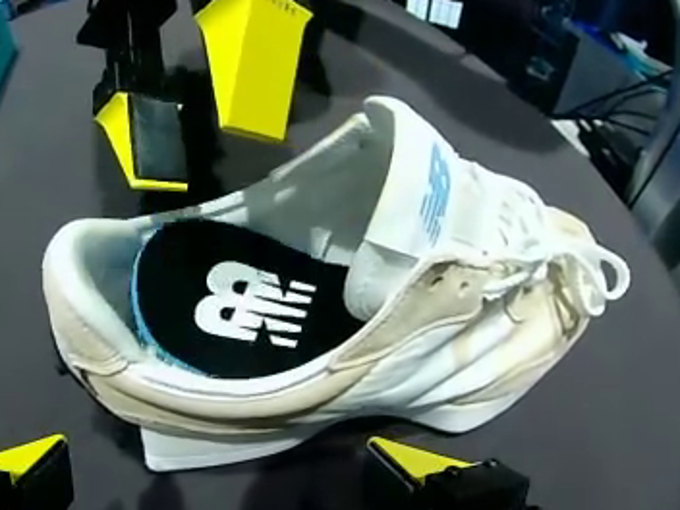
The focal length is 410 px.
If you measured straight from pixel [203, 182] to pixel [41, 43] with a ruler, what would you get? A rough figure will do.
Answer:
The distance is about 0.48 m.
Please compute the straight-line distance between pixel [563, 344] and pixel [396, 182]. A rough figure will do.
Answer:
Just about 0.14 m.
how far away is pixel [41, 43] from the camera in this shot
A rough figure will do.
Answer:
Estimated at 0.45 m.
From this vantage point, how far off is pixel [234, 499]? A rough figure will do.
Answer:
It's 0.16 m away.
